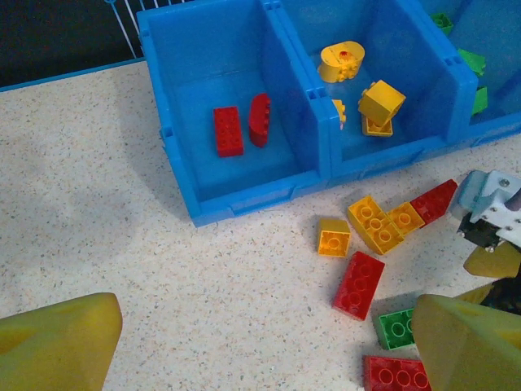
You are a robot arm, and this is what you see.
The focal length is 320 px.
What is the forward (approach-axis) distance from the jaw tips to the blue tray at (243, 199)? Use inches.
8.7
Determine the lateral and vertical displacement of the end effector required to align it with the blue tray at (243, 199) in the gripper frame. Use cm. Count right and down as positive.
(-2.2, 8.0)
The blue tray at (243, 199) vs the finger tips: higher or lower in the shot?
higher
